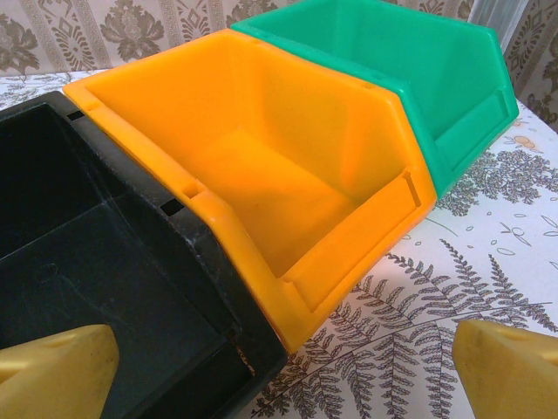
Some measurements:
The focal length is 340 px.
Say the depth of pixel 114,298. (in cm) approximately 18.6 centimeters
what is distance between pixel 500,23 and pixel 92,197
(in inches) approximately 18.5 inches
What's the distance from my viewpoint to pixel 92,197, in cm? approximately 22.5 centimeters
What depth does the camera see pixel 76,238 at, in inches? approximately 8.4 inches
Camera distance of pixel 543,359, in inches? approximately 2.7 inches
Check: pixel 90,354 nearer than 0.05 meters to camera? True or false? false
